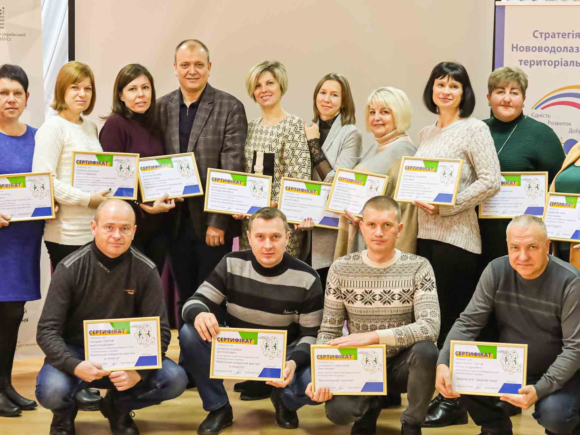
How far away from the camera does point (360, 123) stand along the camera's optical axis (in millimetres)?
5690

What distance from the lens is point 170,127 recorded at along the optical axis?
4.25 m

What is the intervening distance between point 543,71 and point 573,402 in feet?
8.01

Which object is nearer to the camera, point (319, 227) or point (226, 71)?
point (319, 227)

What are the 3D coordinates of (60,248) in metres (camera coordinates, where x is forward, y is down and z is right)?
(4.11, 0.15, -1.11)

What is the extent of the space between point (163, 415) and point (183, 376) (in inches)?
17.7

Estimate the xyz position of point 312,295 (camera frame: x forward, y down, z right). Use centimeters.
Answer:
(379, 35, 10)

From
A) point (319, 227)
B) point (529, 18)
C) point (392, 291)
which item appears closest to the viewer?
point (392, 291)

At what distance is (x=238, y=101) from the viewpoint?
422cm

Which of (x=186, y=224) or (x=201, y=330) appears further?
(x=186, y=224)

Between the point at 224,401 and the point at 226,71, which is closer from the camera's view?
the point at 224,401

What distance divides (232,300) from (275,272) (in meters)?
0.25

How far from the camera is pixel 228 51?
5.57m

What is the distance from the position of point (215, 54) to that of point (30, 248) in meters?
2.08

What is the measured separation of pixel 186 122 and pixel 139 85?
0.95 ft

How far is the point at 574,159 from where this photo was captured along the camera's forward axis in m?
3.84

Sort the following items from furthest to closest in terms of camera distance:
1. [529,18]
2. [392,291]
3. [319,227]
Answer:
[529,18]
[319,227]
[392,291]

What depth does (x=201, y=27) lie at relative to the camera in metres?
5.53

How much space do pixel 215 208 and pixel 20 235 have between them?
92cm

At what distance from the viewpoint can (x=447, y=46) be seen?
556 centimetres

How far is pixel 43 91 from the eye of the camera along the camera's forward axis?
5133 mm

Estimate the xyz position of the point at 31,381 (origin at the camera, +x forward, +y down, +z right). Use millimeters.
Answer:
(4760, 916, -1441)

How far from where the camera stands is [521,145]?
13.3 ft
